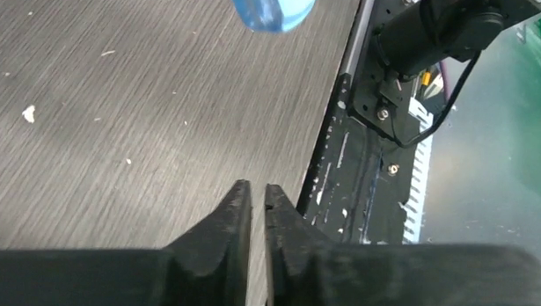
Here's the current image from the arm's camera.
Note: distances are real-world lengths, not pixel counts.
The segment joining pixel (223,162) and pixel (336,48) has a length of 179mm.
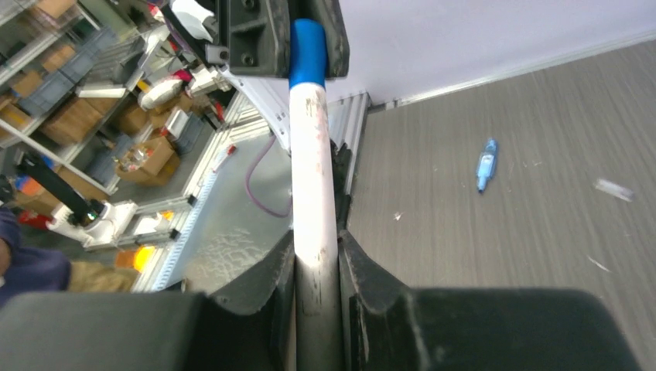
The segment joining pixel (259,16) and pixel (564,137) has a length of 584mm.
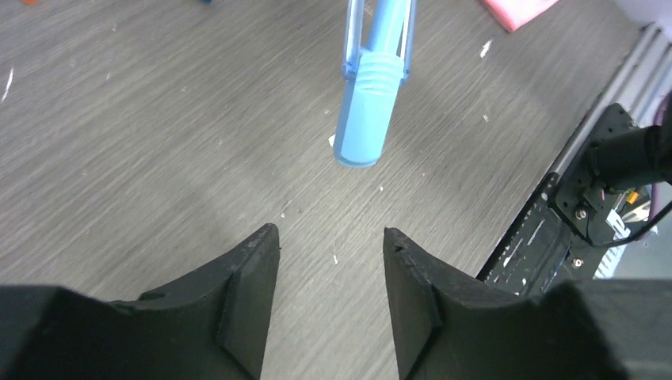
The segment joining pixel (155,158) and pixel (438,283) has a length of 244mm.
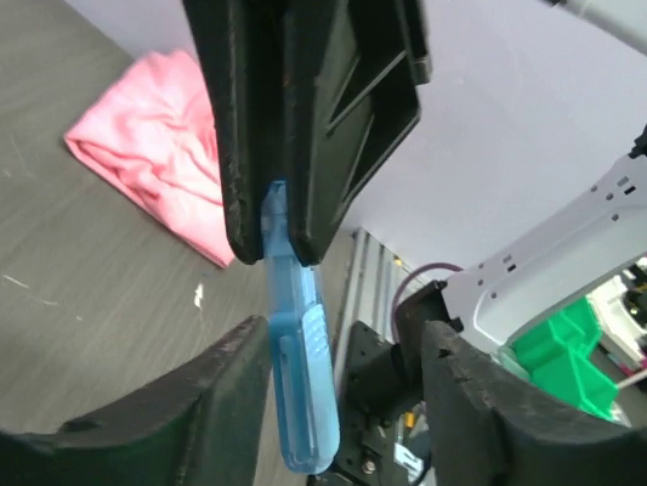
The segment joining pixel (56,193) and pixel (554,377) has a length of 726mm.
